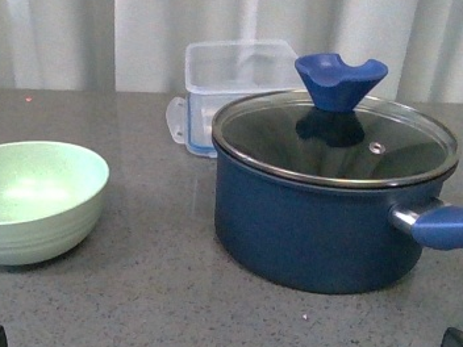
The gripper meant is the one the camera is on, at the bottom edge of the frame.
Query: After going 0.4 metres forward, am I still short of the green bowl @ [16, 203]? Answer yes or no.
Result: No
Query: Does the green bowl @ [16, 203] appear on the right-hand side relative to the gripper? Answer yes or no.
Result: No
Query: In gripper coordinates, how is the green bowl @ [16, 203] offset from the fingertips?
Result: Left 0.135 metres / down 0.130 metres / forward 0.302 metres
